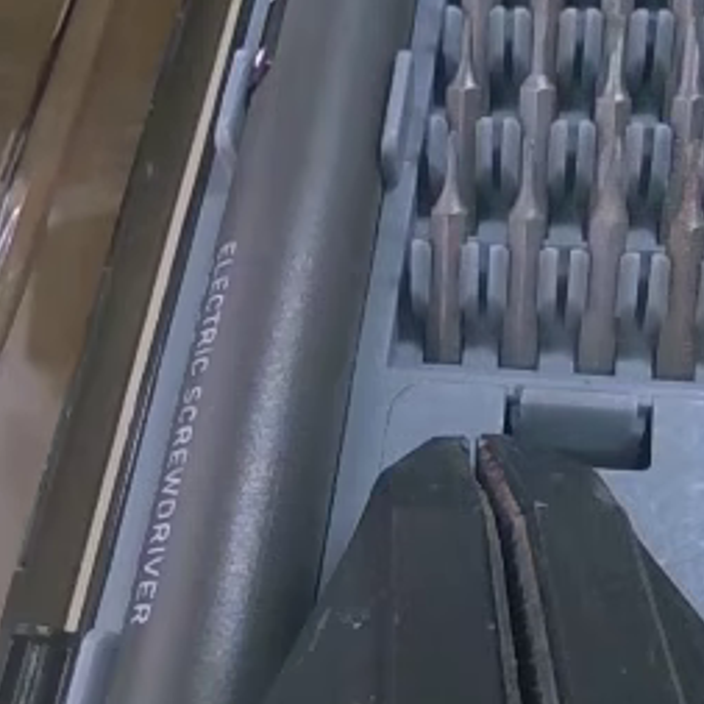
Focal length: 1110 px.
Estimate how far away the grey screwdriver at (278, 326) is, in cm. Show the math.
Physical size ≈ 1.4 cm
Edge pixels: (215, 311), (355, 346)
Apparent size = √((355 − 215)² + (346 − 311)²) = 144 px
Depth = focal length × physical size / apparent size = 1110 × 1.4 / 144 = 10.8 cm
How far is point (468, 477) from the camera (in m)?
0.091
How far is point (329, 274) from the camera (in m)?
0.112
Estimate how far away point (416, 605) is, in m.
0.071
